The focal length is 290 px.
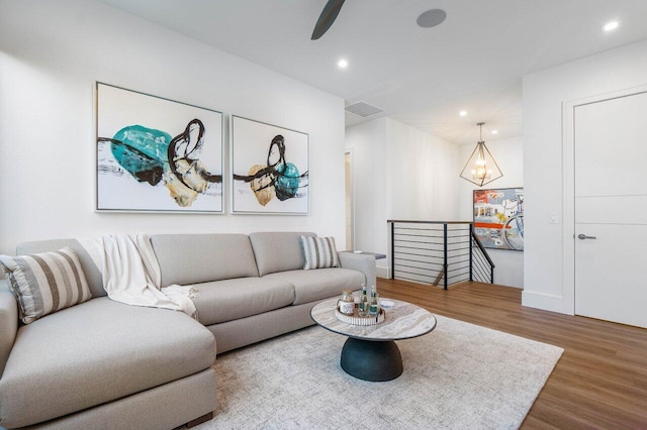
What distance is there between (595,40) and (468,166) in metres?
4.13

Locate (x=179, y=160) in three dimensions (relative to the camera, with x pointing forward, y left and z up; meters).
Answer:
(2.78, 1.36, 0.51)

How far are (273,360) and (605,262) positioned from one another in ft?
11.4

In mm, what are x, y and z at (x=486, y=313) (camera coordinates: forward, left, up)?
(3273, -1817, -1097)

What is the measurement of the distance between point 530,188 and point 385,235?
7.20ft

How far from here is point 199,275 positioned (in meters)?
2.56

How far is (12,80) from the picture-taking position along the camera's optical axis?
207 cm

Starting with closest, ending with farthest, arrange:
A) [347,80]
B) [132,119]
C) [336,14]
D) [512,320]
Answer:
1. [336,14]
2. [132,119]
3. [512,320]
4. [347,80]

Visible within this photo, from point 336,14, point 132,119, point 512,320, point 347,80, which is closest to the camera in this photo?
point 336,14

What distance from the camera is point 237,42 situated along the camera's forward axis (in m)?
2.98

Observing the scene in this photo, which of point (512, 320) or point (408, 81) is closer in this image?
point (512, 320)

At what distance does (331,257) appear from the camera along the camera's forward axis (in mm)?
3393

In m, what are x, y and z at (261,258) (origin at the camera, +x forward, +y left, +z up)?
(3.01, 0.64, -0.45)

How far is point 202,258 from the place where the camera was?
2627mm

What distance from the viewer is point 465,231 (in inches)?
274

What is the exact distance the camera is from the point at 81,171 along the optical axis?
232cm

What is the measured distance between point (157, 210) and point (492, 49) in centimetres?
368

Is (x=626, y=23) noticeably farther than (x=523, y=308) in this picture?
No

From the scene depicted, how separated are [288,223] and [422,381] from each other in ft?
7.58

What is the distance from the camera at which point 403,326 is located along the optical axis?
183cm

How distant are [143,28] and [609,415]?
4315 mm

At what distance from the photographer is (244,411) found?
1.60m

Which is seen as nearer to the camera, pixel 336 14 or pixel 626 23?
pixel 336 14
